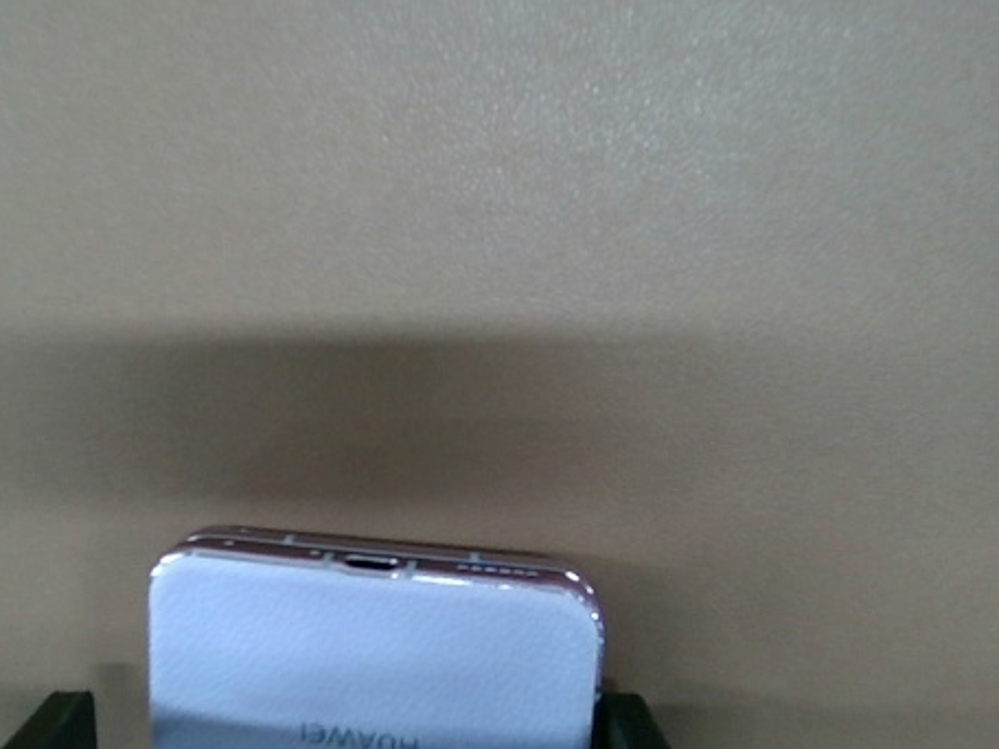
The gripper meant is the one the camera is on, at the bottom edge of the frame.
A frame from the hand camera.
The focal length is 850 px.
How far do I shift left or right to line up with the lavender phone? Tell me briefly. Best guess: 0.006 m right.
